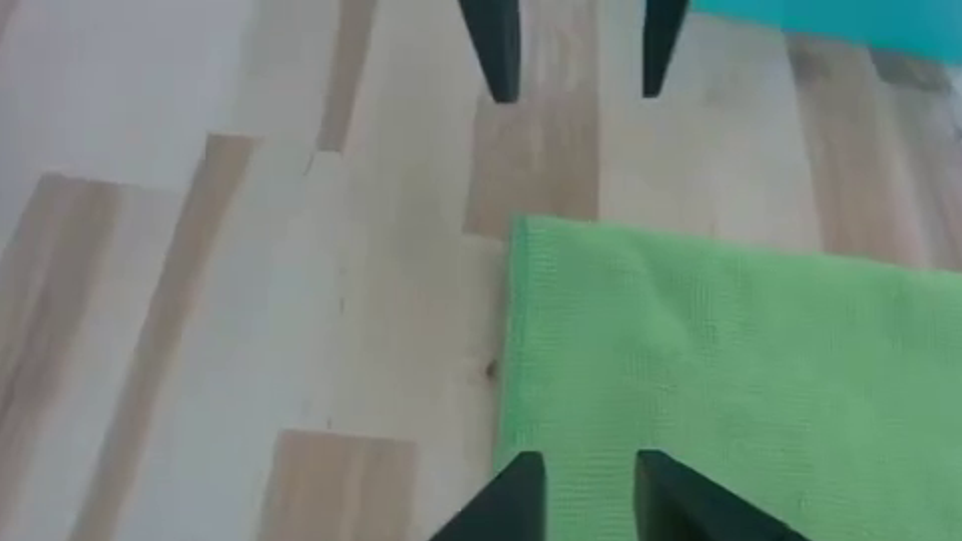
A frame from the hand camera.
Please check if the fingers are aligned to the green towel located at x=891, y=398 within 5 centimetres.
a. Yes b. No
b. No
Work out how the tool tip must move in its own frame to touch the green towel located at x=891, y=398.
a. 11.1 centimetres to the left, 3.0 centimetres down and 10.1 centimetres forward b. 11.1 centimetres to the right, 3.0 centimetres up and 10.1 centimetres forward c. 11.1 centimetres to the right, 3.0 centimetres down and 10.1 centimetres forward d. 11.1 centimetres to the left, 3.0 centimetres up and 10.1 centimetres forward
c. 11.1 centimetres to the right, 3.0 centimetres down and 10.1 centimetres forward
